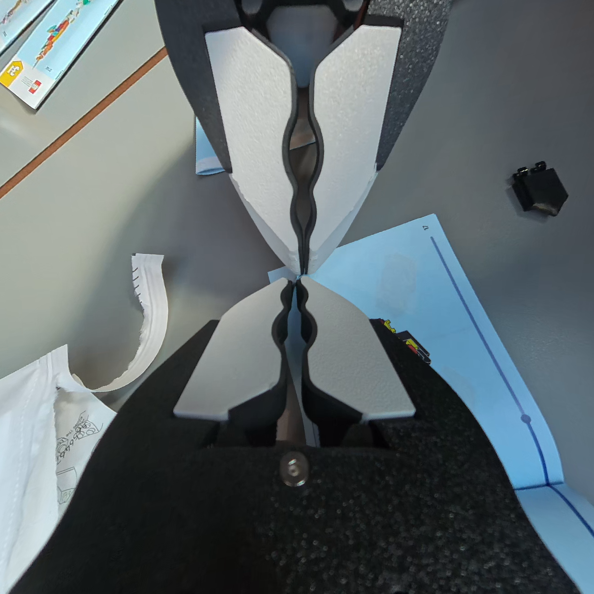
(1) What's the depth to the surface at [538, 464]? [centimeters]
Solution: 11 cm
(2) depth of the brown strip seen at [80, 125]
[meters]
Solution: 0.25 m
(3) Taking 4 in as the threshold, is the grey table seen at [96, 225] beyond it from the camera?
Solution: Yep
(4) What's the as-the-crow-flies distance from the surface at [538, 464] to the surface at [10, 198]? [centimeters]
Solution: 46 cm
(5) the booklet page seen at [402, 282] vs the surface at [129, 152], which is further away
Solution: The surface at [129, 152]
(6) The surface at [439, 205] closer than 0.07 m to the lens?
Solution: Nope
